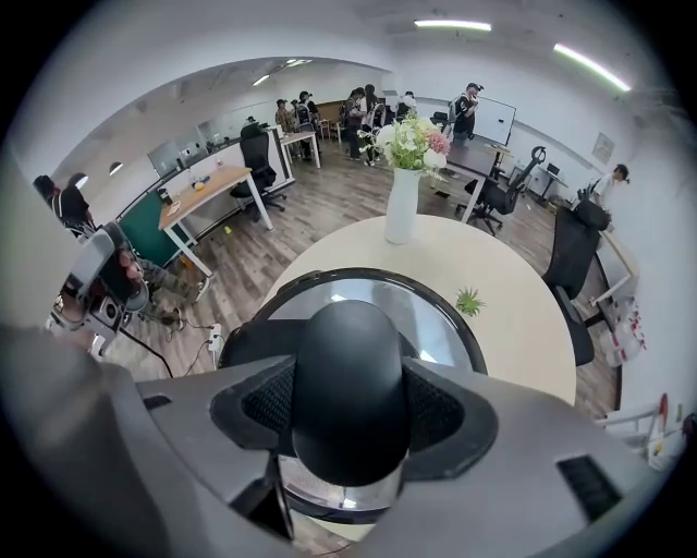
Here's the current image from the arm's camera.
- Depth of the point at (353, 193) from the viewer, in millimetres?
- Approximately 2275 millimetres
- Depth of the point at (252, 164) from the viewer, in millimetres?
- Approximately 1784 millimetres
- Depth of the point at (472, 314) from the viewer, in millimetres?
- Approximately 316 millimetres
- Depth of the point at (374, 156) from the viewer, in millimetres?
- Approximately 2925 millimetres
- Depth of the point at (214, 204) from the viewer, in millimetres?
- Approximately 1884 millimetres
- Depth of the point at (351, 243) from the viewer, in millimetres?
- Approximately 538 millimetres
